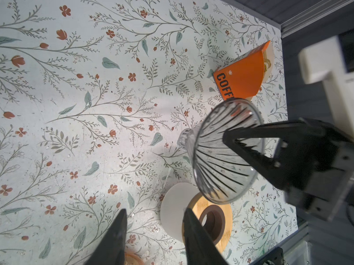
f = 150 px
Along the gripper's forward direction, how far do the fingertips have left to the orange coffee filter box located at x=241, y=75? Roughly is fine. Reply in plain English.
In the pointing direction, the distance still to close between the jaws and the orange coffee filter box located at x=241, y=75 is 29 cm.

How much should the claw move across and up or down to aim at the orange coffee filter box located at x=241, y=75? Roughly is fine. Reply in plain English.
Centering the claw on the orange coffee filter box located at x=241, y=75 means moving it 20 cm to the right and 4 cm up.

